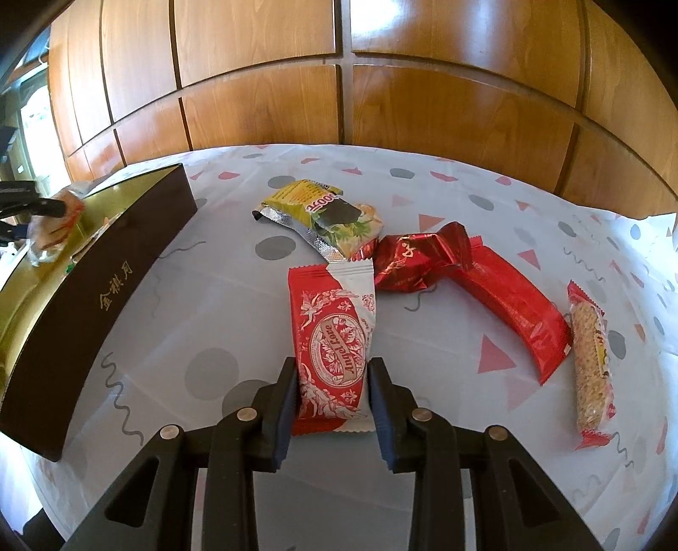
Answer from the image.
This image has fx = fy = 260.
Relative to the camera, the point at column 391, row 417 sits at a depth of 7.8 centimeters.
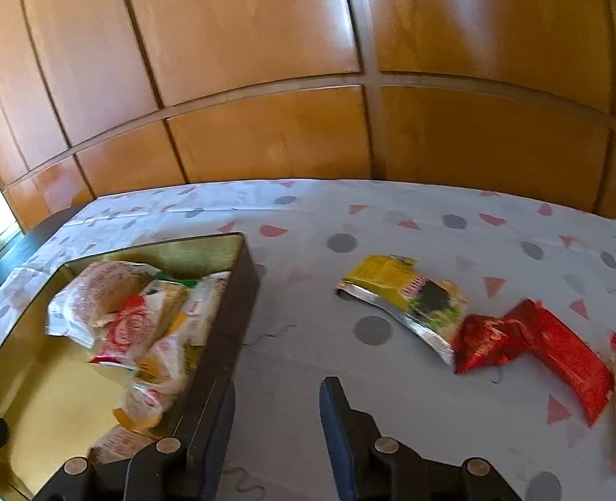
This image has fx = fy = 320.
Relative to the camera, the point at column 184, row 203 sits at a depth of 49.2 centimeters.
